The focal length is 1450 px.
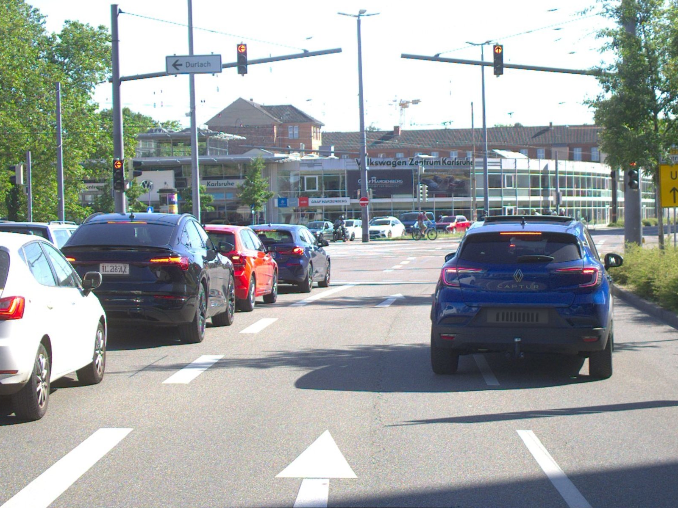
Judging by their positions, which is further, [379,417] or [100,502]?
[379,417]

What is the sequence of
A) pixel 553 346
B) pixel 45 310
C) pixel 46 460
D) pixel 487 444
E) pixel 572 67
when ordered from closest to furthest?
pixel 46 460
pixel 487 444
pixel 45 310
pixel 553 346
pixel 572 67

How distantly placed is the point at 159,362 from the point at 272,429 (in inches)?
200

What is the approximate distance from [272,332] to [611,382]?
649 centimetres

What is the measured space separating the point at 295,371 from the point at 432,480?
20.4 ft

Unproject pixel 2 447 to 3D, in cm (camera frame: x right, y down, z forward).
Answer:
(-228, 131, 986)

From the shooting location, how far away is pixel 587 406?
40.5ft

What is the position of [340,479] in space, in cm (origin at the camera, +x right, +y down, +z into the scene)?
(1, 136, 886)

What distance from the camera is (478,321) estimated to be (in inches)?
544

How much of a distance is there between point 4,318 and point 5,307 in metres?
0.11

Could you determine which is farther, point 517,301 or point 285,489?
point 517,301

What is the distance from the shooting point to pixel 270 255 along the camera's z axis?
81.3 feet

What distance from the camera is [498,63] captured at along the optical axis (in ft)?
128

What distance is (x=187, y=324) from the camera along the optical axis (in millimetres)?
17922

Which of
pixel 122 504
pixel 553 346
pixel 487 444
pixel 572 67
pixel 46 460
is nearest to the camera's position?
pixel 122 504

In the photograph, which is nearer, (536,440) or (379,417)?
(536,440)

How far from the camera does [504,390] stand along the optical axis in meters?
13.4

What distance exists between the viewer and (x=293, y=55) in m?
39.0

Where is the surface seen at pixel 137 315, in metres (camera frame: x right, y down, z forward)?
(-2.39, 0.72, 17.21)

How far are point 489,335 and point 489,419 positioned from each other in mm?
2308

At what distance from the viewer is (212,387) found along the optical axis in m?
13.5

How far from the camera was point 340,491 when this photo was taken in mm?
8376

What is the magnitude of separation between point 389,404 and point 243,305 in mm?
8896
